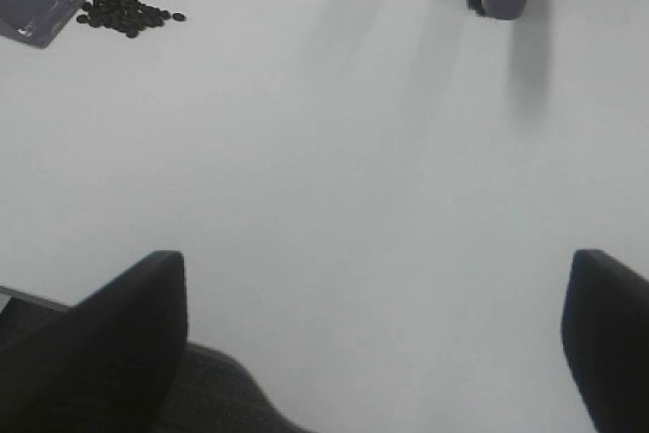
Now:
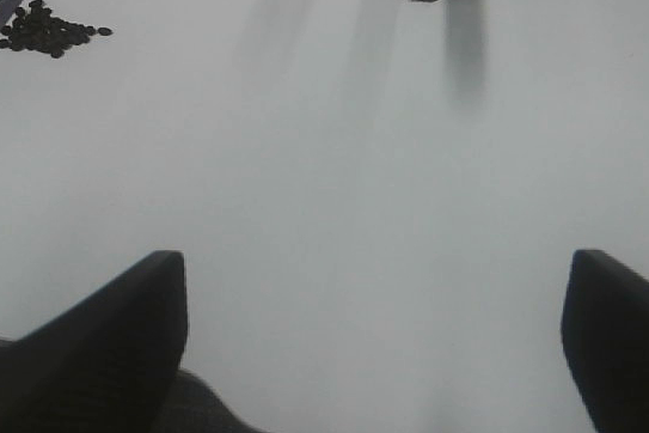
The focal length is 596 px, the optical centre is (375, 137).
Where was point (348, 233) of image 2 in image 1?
[397, 241]
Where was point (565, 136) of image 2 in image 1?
[626, 169]
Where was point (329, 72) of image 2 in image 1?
[391, 78]
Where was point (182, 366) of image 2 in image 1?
[223, 351]
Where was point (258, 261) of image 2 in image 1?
[307, 257]
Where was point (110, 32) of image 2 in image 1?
[184, 18]
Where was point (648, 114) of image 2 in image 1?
out of view
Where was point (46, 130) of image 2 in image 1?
[115, 107]
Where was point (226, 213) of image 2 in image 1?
[279, 206]
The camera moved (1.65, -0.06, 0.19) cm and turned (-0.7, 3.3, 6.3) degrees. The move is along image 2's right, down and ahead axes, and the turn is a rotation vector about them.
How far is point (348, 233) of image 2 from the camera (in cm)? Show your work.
In image 1: (397, 241)
Lens distortion: small
Without the rotation = (397, 241) rotated by (0.7, -3.3, -6.3) degrees = (374, 232)
Shift in x = 374 - 348 = 26 px
Pixels from centre = 374 - 375 = -1 px
Depth = (focal length * move right - pixels from centre * move ahead) / shift = (596 * 1.65 - (-1) * 0.19) / 26 = (983.4 - (-0.19)) / 26 = 983.59 / 26 = 37.8 cm
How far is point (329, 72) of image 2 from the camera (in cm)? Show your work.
In image 1: (391, 78)
Lens distortion: small
Without the rotation = (391, 78) rotated by (0.7, -3.3, -6.3) degrees = (350, 71)
Shift in x = 350 - 329 = 21 px
Pixels from centre = 350 - 375 = -25 px
Depth = (focal length * move right - pixels from centre * move ahead) / shift = (596 * 1.65 - (-25) * 0.19) / 21 = (983.4 - (-4.75)) / 21 = 988.15 / 21 = 47.1 cm
